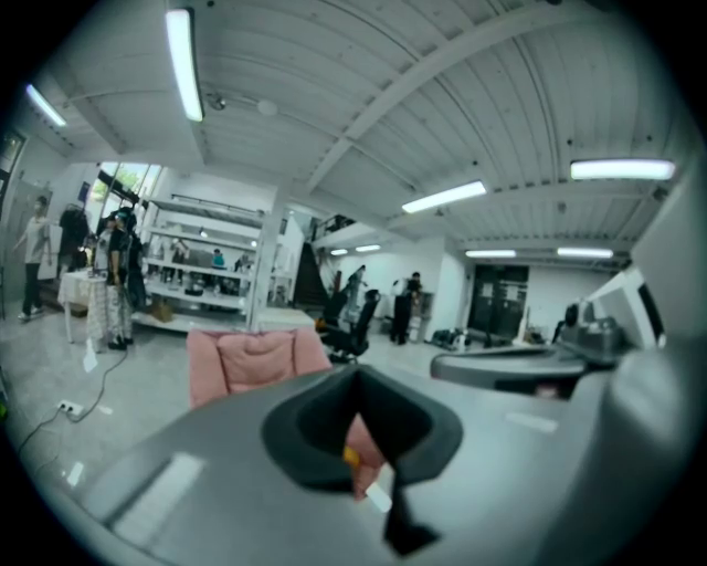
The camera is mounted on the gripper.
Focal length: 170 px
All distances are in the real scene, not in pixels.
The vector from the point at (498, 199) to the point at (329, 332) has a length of 3.22 metres.
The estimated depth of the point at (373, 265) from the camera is 5.53 metres.
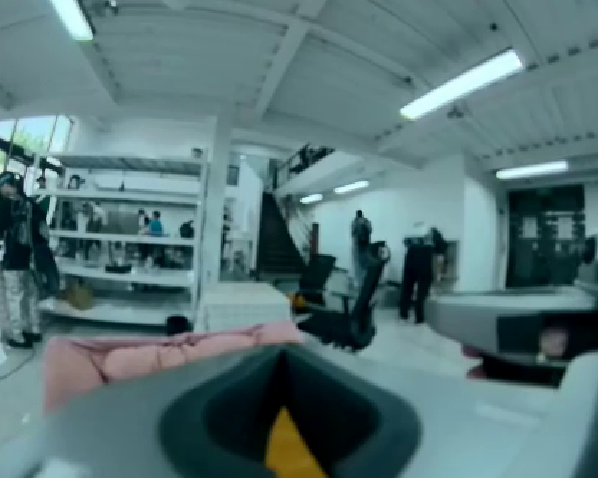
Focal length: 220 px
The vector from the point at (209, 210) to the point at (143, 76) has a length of 1.79 metres.
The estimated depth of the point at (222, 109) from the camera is 2.43 metres.
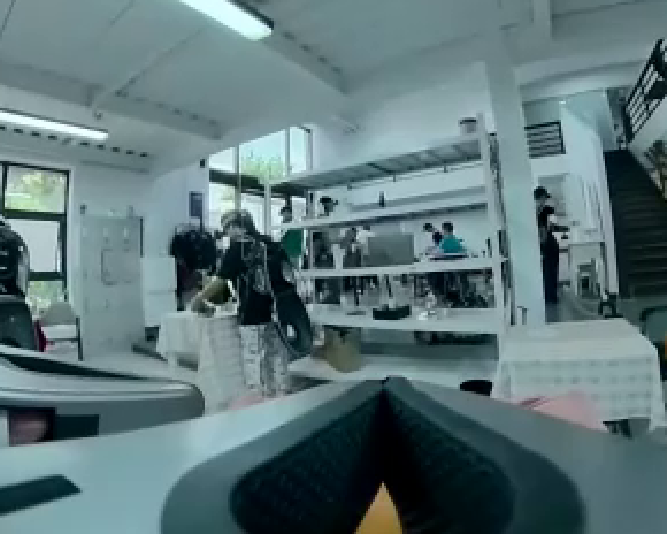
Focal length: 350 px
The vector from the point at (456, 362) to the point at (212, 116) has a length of 3.61 metres.
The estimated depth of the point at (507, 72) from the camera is 2.21 metres.
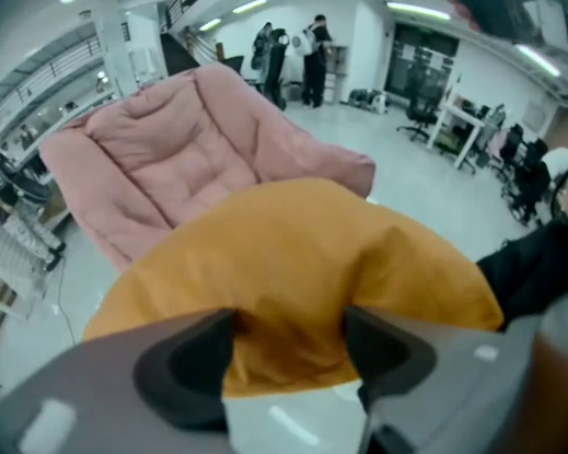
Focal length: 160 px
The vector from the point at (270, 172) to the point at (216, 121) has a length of 0.26 metres.
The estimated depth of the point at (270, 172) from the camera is 0.56 metres.
